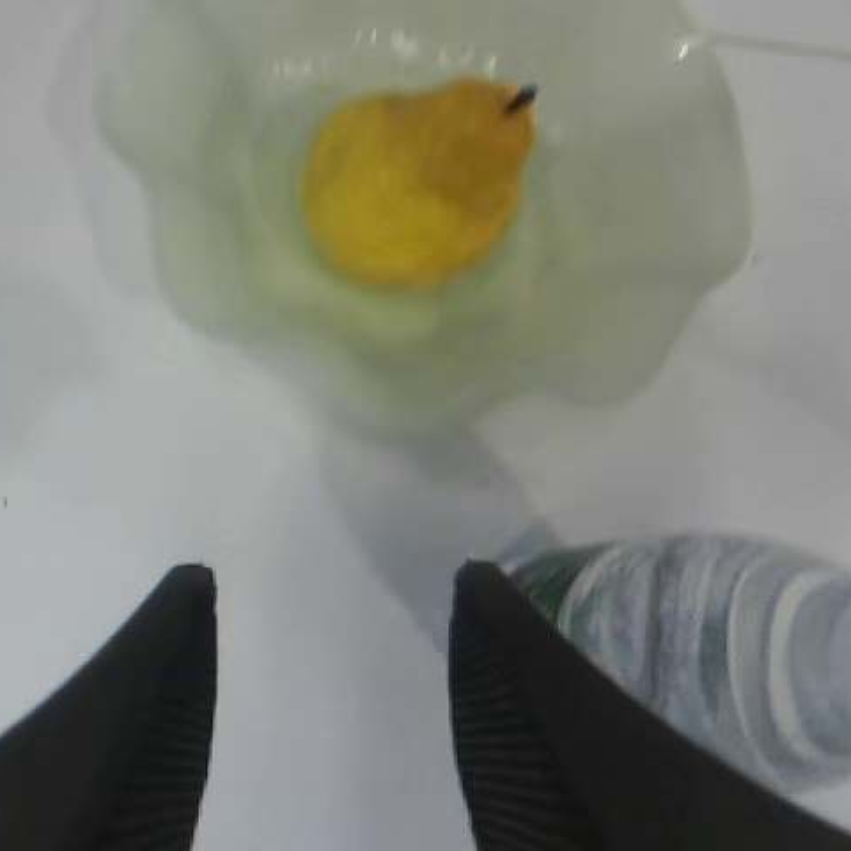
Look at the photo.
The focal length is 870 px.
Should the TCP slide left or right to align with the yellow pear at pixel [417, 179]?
Right
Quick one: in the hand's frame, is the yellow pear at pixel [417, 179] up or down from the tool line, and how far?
Up 3.8 cm
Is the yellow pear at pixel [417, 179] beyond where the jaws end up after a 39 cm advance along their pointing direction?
No
